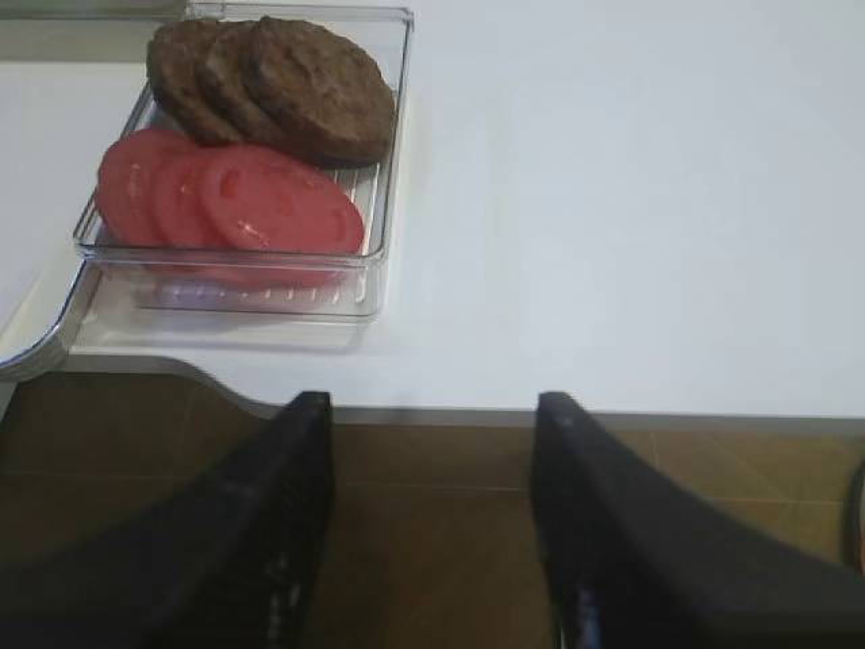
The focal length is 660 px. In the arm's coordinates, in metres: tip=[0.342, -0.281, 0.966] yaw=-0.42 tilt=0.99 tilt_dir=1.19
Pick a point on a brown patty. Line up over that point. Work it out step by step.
Brown patty: pixel (307, 75)
Spot straight below the gripper: (454, 603)
Error right in the picture ≈ -0.071 m
Error up in the picture ≈ 0.244 m
Picture right, in the arm's axes = (cos(yaw), sin(yaw)) = (cos(-0.42), sin(-0.42)) = (0.913, -0.408)
Picture up, in the arm's axes = (-sin(yaw), cos(yaw)) = (0.408, 0.913)
Move = error right × picture right + error up × picture up = -0.071 × (0.913, -0.408) + 0.244 × (0.408, 0.913) = (0.035, 0.252) m
New position = tip + move = (0.342, -0.281) + (0.035, 0.252) = (0.377, -0.029) m
Distance to move = √(0.035² + 0.252²) = 0.254 m
Lined up before moving (within 0.02 m)? 0.254 ≥ 0.02, so no
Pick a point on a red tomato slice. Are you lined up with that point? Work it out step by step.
Red tomato slice: pixel (133, 158)
Spot straight below the gripper: (454, 603)
Error right in the picture ≈ -0.142 m
Error up in the picture ≈ 0.178 m
Picture right, in the arm's axes = (cos(yaw), sin(yaw)) = (cos(-0.42), sin(-0.42)) = (0.913, -0.408)
Picture up, in the arm's axes = (-sin(yaw), cos(yaw)) = (0.408, 0.913)
Move = error right × picture right + error up × picture up = -0.142 × (0.913, -0.408) + 0.178 × (0.408, 0.913) = (-0.057, 0.220) m
New position = tip + move = (0.342, -0.281) + (-0.057, 0.220) = (0.285, -0.061) m
Distance to move = √((-0.057)² + 0.220²) = 0.227 m
Lined up (within 0.02 m)? 0.227 ≥ 0.02, so no
